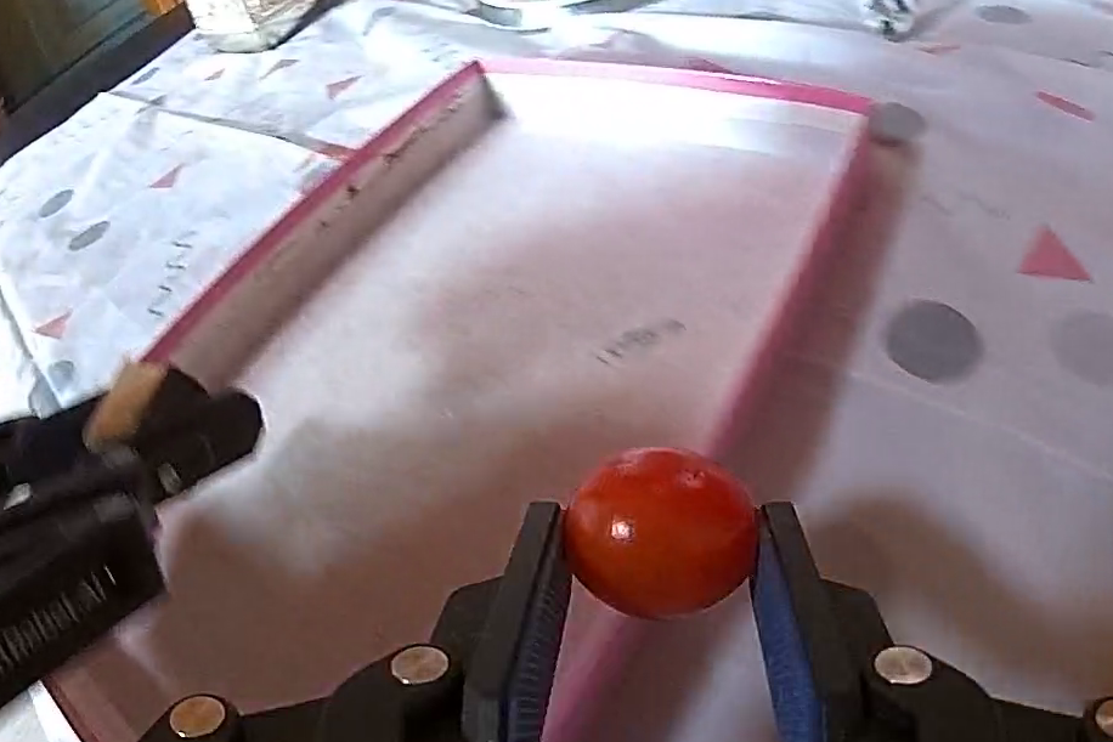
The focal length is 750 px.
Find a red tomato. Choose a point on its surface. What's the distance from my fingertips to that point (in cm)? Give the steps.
Where the fingertips would meet: pixel (662, 526), depth ≈ 12.9 cm
Red tomato: pixel (664, 525), depth ≈ 11.0 cm
Forward = object depth - fingertip depth = 11.0 - 12.9 = -1.9 cm
Right of the fingertips ≈ 0.0 cm
Down from the fingertips ≈ -0.6 cm
Straight-line distance = sqrt(forward^2 + right^2 + down^2) = sqrt((-1.9)^2 + 0.0^2 + (-0.6)^2) = 2.0 cm
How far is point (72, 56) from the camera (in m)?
3.08
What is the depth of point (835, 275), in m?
0.24
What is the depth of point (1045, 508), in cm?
17.2
